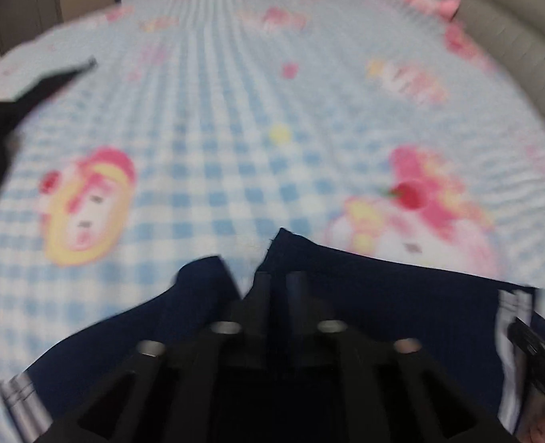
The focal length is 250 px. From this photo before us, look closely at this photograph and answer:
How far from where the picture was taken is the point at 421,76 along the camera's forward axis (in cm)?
33.8

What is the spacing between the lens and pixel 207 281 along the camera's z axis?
0.14 meters

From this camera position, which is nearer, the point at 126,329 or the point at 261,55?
the point at 126,329

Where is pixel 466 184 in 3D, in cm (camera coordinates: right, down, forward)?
(23.2, -4.3, 22.6)

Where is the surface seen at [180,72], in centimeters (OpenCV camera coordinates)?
(-12.8, -20.6, 28.0)

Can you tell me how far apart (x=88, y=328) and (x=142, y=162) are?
0.463ft

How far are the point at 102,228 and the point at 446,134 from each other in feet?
1.41

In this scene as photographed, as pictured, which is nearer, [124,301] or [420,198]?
[124,301]

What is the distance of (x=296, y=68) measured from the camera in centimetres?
30.9

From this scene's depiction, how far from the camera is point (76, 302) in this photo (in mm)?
117

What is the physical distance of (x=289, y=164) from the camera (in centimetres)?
20.1

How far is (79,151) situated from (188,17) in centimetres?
51.7

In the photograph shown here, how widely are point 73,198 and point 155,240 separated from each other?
99 millimetres

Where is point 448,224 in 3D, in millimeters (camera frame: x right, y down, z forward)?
(161, 4, 184)

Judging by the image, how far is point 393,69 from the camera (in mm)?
352

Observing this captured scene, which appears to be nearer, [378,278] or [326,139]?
[378,278]

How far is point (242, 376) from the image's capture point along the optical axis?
69 millimetres

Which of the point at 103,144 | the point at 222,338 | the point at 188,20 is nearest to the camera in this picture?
the point at 222,338

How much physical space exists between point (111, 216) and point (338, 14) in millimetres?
715

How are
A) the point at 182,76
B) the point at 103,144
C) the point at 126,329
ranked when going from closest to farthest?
the point at 126,329 → the point at 103,144 → the point at 182,76

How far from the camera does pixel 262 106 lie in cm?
24.3

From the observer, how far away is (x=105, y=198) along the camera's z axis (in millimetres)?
163

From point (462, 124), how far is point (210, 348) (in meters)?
0.44
